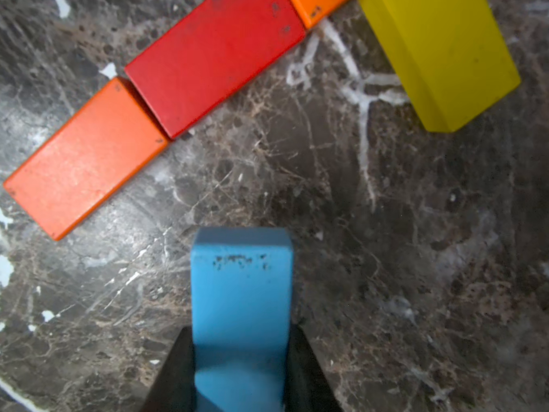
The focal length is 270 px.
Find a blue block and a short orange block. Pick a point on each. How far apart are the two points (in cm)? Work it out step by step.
Blue block: pixel (240, 259), depth ~ 7.5 cm
Short orange block: pixel (110, 139), depth ~ 10.2 cm
Difference across the image ~ 5.9 cm
Depth difference = 10.2 - 7.5 = 2.7 cm
Straight-line distance = sqrt(difference across the image**2 + depth difference**2) = sqrt(5.9**2 + 2.7**2) = 6.5 cm
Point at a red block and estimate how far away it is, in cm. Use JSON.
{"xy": [245, 25], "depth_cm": 9.5}
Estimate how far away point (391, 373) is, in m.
0.144
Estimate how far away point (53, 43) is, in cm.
10.9
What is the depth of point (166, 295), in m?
0.132
